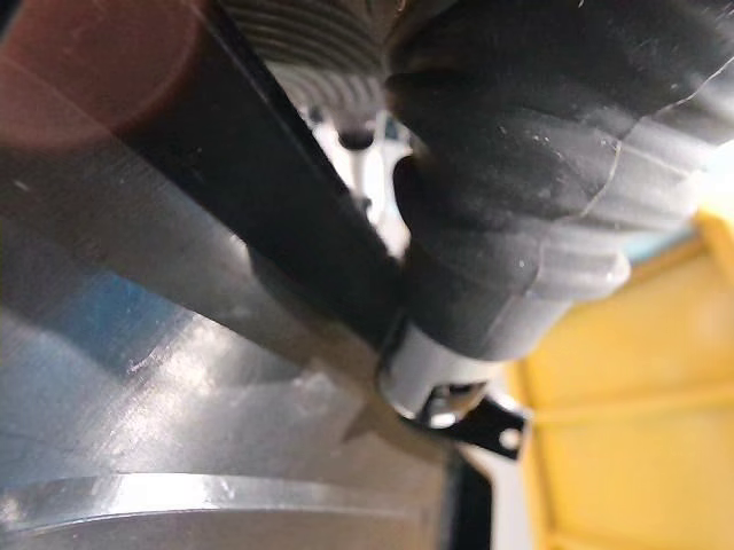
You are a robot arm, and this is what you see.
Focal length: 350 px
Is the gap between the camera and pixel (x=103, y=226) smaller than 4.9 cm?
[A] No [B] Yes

A

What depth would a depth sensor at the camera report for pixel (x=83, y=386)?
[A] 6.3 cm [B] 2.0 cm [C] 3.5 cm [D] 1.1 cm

A

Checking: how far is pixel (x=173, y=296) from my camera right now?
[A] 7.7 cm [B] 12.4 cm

A

